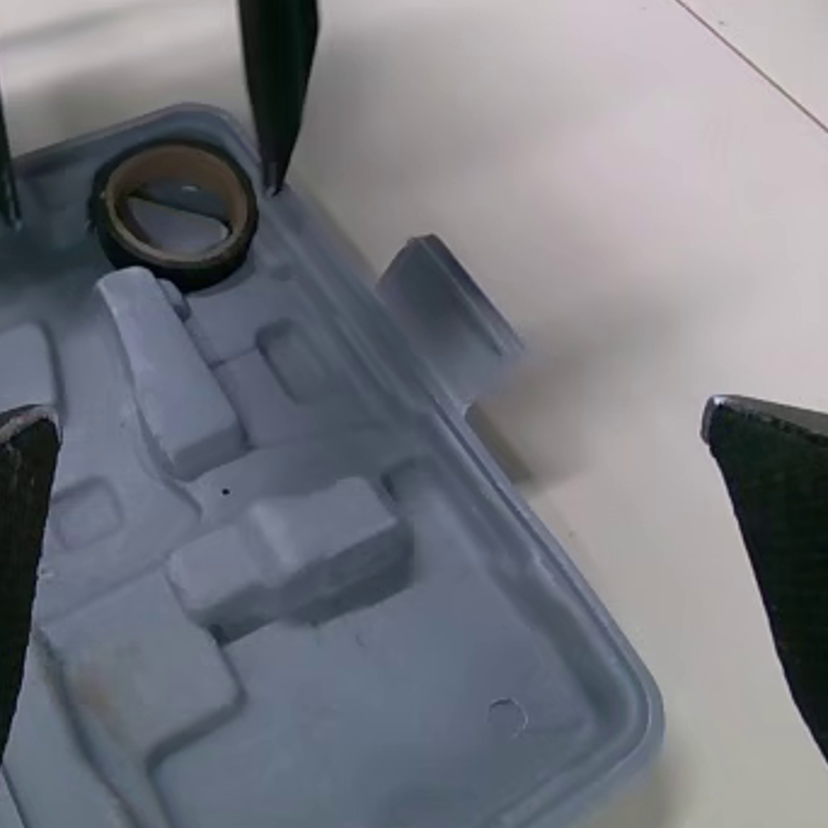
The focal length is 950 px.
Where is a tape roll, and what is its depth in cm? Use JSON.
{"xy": [192, 168], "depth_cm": 25.9}
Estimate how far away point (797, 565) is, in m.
0.086
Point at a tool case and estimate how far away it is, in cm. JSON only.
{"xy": [328, 683], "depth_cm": 19.0}
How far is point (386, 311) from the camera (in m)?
0.228
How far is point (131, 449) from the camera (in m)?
0.217
